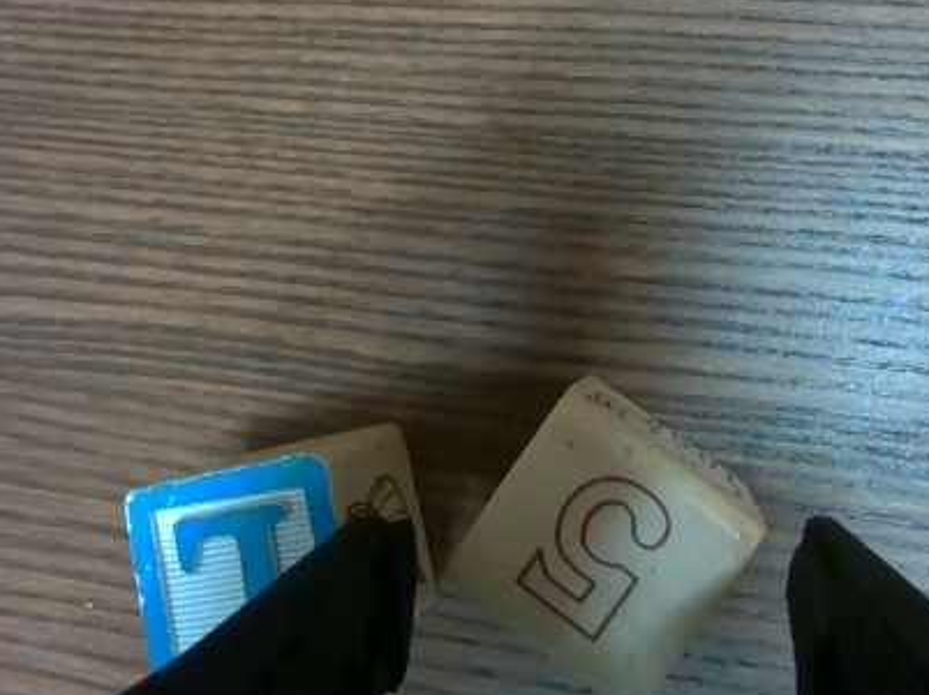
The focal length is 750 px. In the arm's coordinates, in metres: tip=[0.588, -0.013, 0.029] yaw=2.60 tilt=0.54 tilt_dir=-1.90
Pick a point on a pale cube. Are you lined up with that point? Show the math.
Pale cube: pixel (608, 548)
Where the gripper would land: (567, 560)
Error right in the image ~ 0.005 m
Error up in the image ~ 0.003 m
Image right, in the arm's axes = (cos(yaw), sin(yaw)) = (cos(2.60), sin(2.60)) = (-0.857, 0.516)
Image up, in the arm's axes = (-sin(yaw), cos(yaw)) = (-0.516, -0.857)
Move = error right * image right + error up * image up = 0.005 * (-0.857, 0.516) + 0.003 * (-0.516, -0.857) = (-0.006, 0.000) m
Target = tip + move = (0.588, -0.013) + (-0.006, 0.000) = (0.582, -0.013) m
Distance to move = sqrt((-0.006)**2 + 0.000**2) = 0.006 m
Lined up (within 0.02 m)? 0.006 < 0.02, so yes
